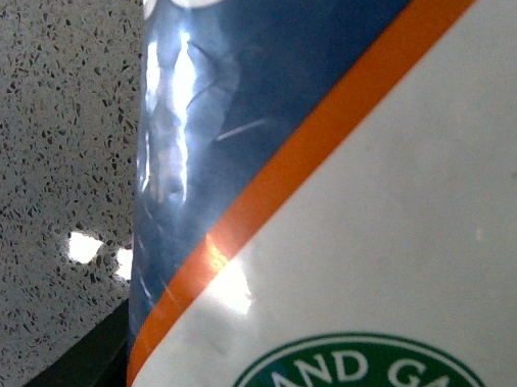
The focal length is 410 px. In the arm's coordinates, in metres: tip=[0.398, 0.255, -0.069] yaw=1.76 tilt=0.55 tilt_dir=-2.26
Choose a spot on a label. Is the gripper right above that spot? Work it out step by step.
Label: pixel (347, 381)
Going straight down, the gripper lands at: (299, 279)
Gap right in the picture ~ 0.019 m
Gap up in the picture ~ 0.002 m
Picture right, in the arm's axes = (cos(yaw), sin(yaw)) = (cos(1.76), sin(1.76)) = (-0.188, 0.982)
Picture up, in the arm's axes = (-sin(yaw), cos(yaw)) = (-0.982, -0.188)
Move = gap right * picture right + gap up * picture up = 0.019 * (-0.188, 0.982) + 0.002 * (-0.982, -0.188) = (-0.006, 0.018) m
Target = tip + move = (0.398, 0.255) + (-0.006, 0.018) = (0.392, 0.273) m
Distance to move = sqrt((-0.006)**2 + 0.018**2) = 0.019 m
Lined up (within 0.02 m)? 0.019 < 0.02, so yes
